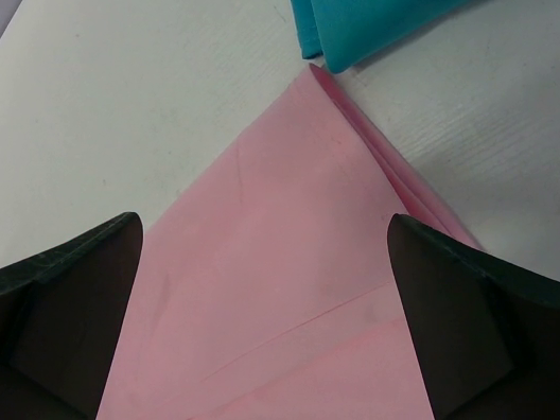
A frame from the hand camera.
Please find the distance between the pink cloth at pixel <265, 314> and the gripper's fingertips. Use a full sentence.
The gap between the jaw tips and the pink cloth at pixel <265, 314> is about 13.6 centimeters.
